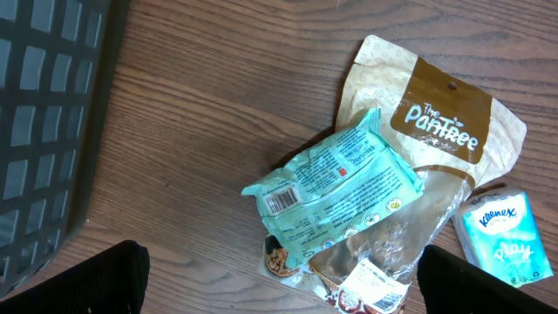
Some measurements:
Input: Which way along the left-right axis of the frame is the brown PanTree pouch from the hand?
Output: right
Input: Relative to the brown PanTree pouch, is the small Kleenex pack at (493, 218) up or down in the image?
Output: down
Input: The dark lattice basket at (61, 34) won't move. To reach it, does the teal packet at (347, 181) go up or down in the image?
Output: up
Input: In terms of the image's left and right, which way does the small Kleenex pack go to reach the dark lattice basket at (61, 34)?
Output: left
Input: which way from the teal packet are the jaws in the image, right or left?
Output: left
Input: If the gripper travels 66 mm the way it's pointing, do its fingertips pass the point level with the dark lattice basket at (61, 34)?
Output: nope
